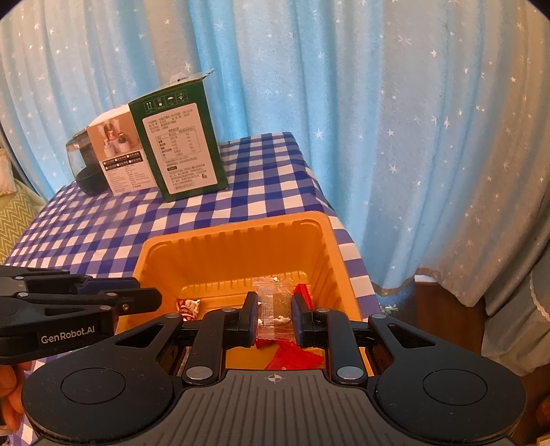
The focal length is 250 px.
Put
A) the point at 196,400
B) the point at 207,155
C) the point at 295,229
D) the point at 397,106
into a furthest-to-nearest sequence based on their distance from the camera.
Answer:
the point at 397,106 > the point at 207,155 > the point at 295,229 > the point at 196,400

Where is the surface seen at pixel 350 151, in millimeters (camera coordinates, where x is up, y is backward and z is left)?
(241, -671, -214)

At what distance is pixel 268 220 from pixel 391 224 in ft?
2.126

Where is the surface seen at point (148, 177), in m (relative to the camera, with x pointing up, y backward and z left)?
(0.125, -0.488, 0.263)

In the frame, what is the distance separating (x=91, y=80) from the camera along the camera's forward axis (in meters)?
0.582

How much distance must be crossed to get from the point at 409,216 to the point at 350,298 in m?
0.665

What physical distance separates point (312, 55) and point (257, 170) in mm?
364

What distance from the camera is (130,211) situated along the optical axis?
442 mm

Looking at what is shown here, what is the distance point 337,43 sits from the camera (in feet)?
1.577

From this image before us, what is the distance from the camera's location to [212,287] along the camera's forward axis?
29.7cm

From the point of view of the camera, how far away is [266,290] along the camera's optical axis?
0.137m

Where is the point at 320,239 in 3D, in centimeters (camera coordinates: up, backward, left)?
(-0.2, -25.6, -4.7)

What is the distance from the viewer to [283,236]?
0.910 ft

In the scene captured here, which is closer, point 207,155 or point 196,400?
point 196,400

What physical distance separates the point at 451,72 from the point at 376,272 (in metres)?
0.778

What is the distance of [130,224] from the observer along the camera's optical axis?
41.0cm

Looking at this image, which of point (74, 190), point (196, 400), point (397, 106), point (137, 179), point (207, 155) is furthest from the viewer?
point (74, 190)

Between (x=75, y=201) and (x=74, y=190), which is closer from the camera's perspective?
(x=75, y=201)

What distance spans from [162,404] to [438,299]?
1.273m

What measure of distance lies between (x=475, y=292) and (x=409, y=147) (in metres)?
0.759

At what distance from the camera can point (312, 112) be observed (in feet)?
2.075

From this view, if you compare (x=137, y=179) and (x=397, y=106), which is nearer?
(x=137, y=179)

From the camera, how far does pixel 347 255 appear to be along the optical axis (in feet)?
1.004
